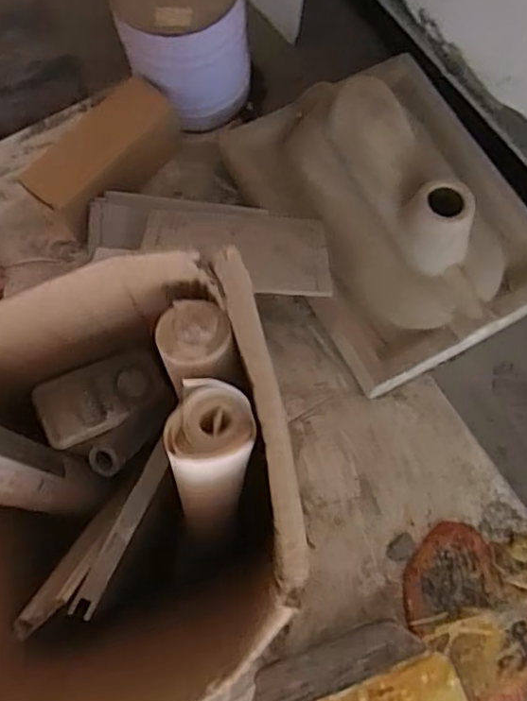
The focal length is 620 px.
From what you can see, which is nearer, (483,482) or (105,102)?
(483,482)

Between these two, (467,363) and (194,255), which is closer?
(194,255)

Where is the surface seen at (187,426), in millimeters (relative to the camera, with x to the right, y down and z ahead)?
(-61, 61, 506)

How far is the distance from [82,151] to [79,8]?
30.8cm

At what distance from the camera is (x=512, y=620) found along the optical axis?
3.009 feet

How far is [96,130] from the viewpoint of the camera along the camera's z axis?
3.972ft

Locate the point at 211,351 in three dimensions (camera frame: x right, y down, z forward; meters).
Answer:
(-0.044, 0.001, 0.528)

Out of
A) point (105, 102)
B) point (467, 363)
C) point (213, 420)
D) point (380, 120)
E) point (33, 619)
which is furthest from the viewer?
point (105, 102)

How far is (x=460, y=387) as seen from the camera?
1.04 meters

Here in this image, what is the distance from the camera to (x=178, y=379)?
20.64 inches

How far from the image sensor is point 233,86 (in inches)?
44.48

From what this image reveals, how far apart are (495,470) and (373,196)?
0.49 m

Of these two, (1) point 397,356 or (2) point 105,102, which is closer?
(1) point 397,356

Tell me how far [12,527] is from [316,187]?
0.68 meters

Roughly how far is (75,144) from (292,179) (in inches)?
18.49

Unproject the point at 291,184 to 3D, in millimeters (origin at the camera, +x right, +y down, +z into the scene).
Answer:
(50, -289, 1058)

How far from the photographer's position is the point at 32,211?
115.5cm

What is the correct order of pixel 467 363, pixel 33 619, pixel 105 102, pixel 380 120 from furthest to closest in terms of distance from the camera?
pixel 105 102 > pixel 467 363 > pixel 380 120 > pixel 33 619

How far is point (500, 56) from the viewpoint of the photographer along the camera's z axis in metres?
1.03

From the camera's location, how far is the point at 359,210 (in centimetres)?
99.4

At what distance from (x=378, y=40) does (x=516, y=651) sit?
1.12 meters

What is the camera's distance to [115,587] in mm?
838

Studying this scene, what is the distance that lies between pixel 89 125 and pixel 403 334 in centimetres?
73.4
